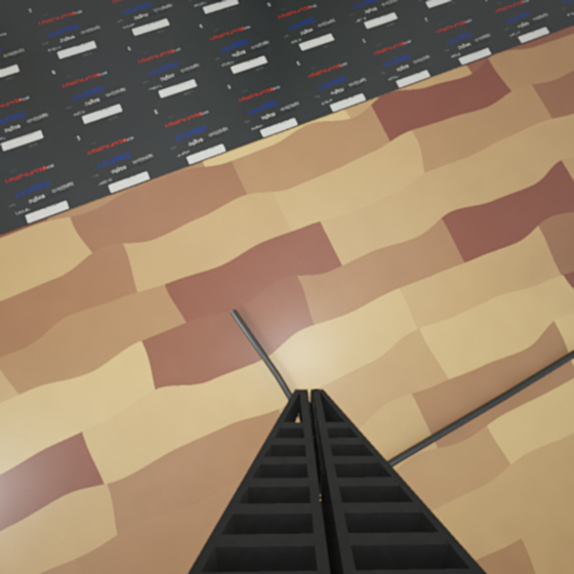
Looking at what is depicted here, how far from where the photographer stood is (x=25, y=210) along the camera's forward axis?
102.2 cm

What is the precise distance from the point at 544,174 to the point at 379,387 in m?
0.206

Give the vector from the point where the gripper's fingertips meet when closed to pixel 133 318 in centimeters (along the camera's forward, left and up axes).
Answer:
(9.9, 10.8, 1.9)

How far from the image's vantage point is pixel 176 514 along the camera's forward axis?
19.5cm

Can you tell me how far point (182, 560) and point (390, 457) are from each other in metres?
0.138

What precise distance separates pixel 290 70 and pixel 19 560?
135.3cm

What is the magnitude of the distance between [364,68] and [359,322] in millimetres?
1277

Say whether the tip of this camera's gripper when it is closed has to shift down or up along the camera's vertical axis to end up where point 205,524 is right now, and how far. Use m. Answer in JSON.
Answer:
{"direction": "down", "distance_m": 0.103}

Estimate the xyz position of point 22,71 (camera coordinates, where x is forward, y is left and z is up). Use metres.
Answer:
(1.102, 0.894, 0.728)

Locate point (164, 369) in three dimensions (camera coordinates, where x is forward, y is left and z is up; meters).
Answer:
(0.209, 0.078, -0.053)

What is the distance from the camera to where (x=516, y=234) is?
23.8 cm

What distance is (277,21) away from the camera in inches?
46.92

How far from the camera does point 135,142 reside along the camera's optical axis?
3.546ft

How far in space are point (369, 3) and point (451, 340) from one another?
4.934ft

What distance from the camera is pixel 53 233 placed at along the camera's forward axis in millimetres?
220

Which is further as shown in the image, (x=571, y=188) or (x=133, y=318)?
(x=571, y=188)

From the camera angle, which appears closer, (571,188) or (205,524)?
(205,524)

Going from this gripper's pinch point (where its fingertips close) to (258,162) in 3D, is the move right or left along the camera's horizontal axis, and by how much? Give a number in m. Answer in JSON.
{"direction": "left", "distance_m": 0.028}

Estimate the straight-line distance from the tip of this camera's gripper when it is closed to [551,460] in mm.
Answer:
205

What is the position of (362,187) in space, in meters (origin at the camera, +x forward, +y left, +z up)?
(0.238, -0.055, 0.073)

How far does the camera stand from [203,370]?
0.210 m

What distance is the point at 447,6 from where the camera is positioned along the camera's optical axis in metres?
1.244

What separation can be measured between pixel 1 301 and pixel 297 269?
0.193 metres

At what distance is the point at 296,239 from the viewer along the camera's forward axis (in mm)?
229
